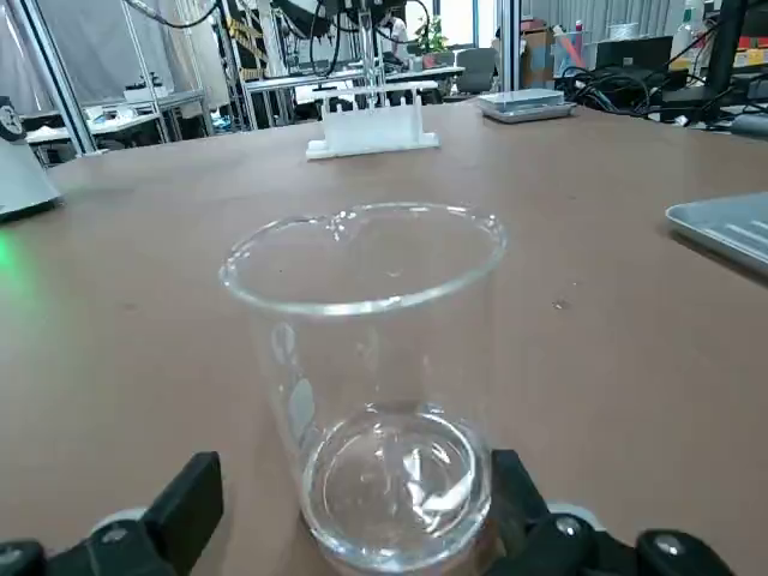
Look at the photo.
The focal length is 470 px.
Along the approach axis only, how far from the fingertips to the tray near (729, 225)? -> Approximately 19.7 centimetres
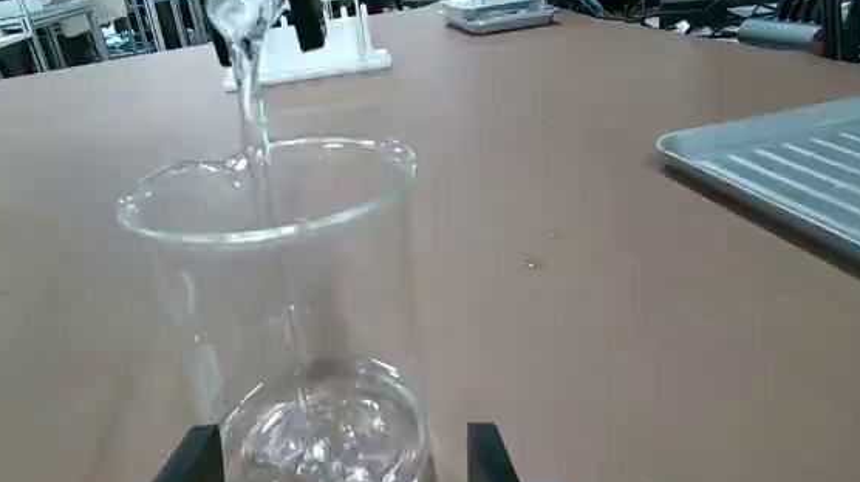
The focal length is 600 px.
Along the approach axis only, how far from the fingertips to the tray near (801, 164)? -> Approximately 19.8 centimetres
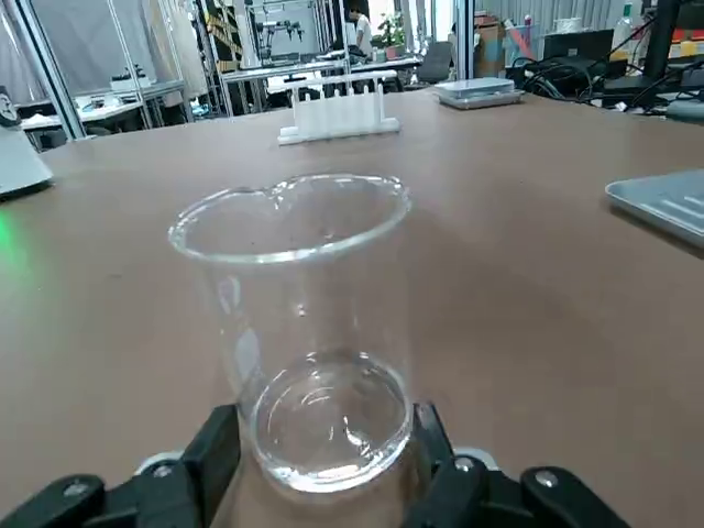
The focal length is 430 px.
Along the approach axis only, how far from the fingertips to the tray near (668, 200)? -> Approximately 19.7 centimetres
